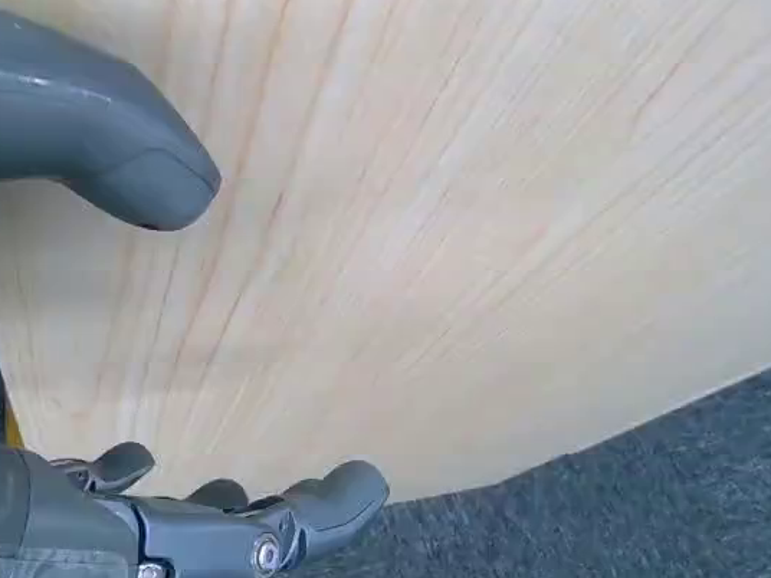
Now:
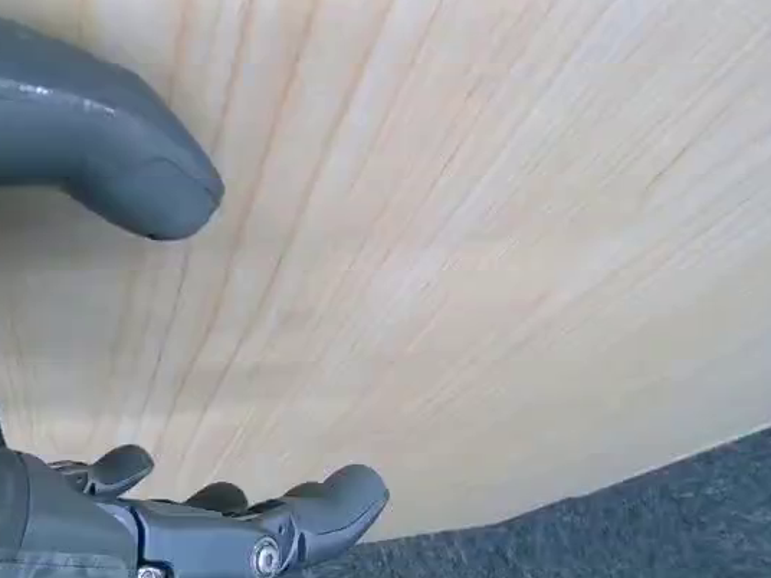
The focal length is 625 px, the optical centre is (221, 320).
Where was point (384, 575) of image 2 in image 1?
[387, 540]
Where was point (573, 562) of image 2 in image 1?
[571, 519]
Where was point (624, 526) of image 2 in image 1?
[620, 482]
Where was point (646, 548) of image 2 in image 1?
[642, 502]
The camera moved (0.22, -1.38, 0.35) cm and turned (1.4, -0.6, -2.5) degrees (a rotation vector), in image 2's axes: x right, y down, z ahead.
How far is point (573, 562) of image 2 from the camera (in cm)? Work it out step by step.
Same point in image 1: (571, 519)
Lens distortion: small
Corrected for the turn = (571, 519) rotated by (-1.4, 0.6, 2.5) degrees = (573, 553)
Shift in y = 553 - 562 = -9 px, too small to triangulate
Depth ≈ 94.2 cm
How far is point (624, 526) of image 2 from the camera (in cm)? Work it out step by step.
Same point in image 1: (620, 482)
Lens distortion: small
Corrected for the turn = (620, 482) rotated by (-1.4, 0.6, 2.5) degrees = (624, 517)
Shift in y = 517 - 526 = -9 px, too small to triangulate
Depth ≈ 100.0 cm
